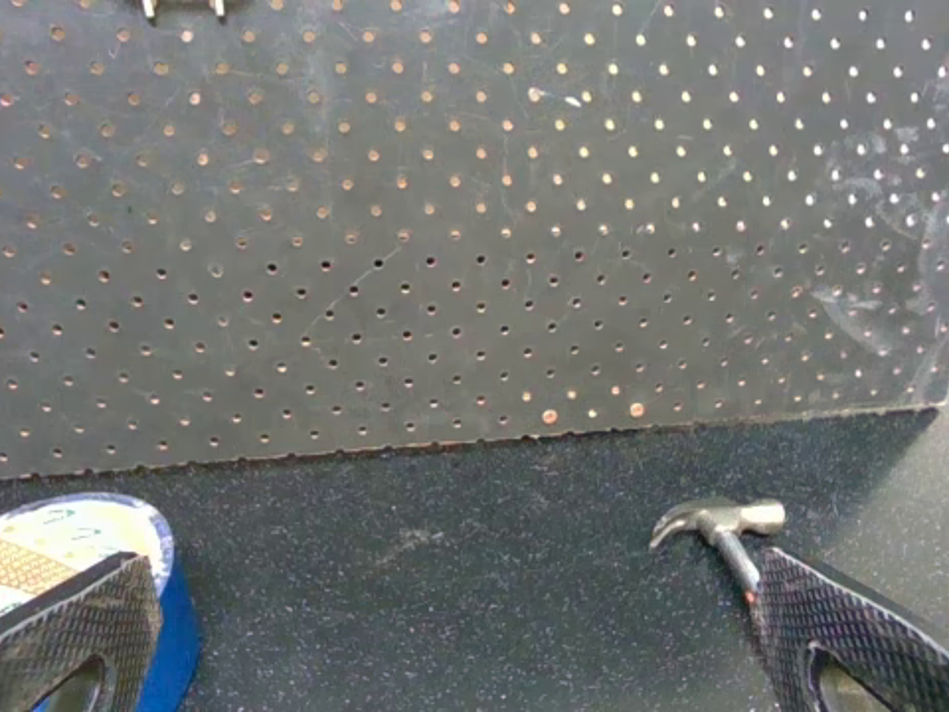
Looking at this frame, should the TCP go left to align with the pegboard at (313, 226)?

Yes

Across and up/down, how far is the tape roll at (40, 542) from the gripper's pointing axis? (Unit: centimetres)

It's 15.9 cm left and 10.1 cm down in the gripper's frame.

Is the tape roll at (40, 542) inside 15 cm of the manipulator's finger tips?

No

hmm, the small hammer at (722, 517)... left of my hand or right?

For the small hammer at (722, 517), it's right.

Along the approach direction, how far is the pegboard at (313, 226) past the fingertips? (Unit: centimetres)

Something like 22.6 cm.

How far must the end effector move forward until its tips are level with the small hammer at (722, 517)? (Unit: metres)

0.158 m ahead.

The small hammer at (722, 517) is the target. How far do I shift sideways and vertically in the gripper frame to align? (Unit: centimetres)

It's 12.0 cm right and 13.1 cm down.

